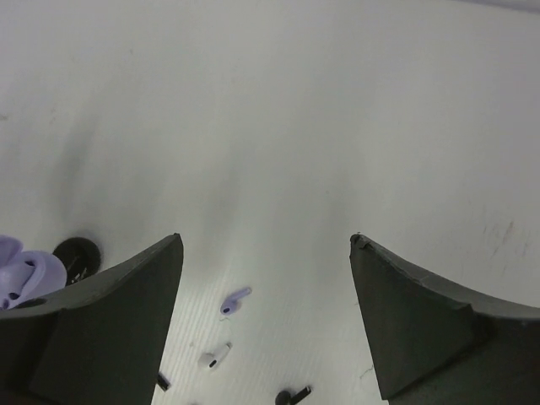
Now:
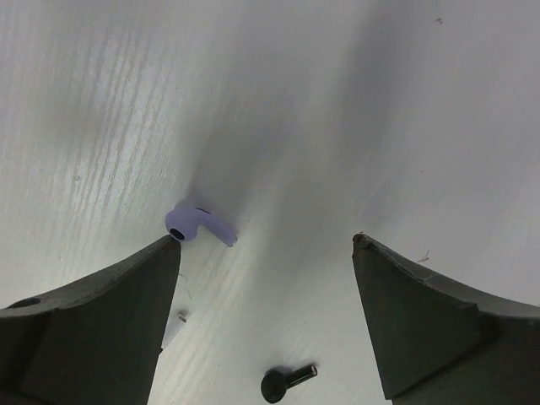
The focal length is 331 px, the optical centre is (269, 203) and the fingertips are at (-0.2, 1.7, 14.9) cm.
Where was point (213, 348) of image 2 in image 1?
[246, 371]
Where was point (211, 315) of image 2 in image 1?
[244, 346]
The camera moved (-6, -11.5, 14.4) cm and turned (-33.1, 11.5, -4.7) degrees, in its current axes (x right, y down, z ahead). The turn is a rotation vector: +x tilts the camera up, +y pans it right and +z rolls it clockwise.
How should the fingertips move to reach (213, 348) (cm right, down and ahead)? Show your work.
In image 1: (246, 371)
Lens distortion: small
Without the rotation = (246, 371) rotated by (33.1, -11.5, 4.7) degrees = (176, 164)
Shift in y = 164 - 348 = -184 px
Pixels from centre = 164 - 203 = -39 px
Depth = (focal length * move down - pixels from centre * move ahead) / shift = (331 * (-11.5) - (-39) * 14.4) / (-184) = (-3806.5 - (-561.6)) / (-184) = -3244.9 / (-184) = 17.6 cm
Right of the camera = (x - centre x) * depth / focal length = (213 - 269) * 17.6 / 331 = -3.0 cm
Down from the camera = (y - centre y) * depth / focal length = (348 - 203) * 17.6 / 331 = 7.7 cm
Offset = (right, down, depth) - fingertips = (-3.0, 7.7, 17.6) - (-0.2, 1.7, 14.9) = (-2.8, 6.0, 2.7) cm
If I closed now, would that point be between the fingertips? no
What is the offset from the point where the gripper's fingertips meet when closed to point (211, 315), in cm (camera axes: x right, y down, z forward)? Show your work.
In image 1: (244, 346)
Lens distortion: small
Without the rotation = (244, 346) rotated by (33.1, -11.5, 4.7) degrees = (174, 142)
Shift in y = 142 - 315 = -173 px
Pixels from centre = 142 - 203 = -61 px
Depth = (focal length * move down - pixels from centre * move ahead) / shift = (331 * (-11.5) - (-61) * 14.4) / (-173) = (-3806.5 - (-878.4)) / (-173) = -2928.1 / (-173) = 16.9 cm
Right of the camera = (x - centre x) * depth / focal length = (211 - 269) * 16.9 / 331 = -3.0 cm
Down from the camera = (y - centre y) * depth / focal length = (315 - 203) * 16.9 / 331 = 5.7 cm
Offset = (right, down, depth) - fingertips = (-3.0, 5.7, 16.9) - (-0.2, 1.7, 14.9) = (-2.8, 4.0, 2.0) cm
If I closed now, would that point be between the fingertips? no
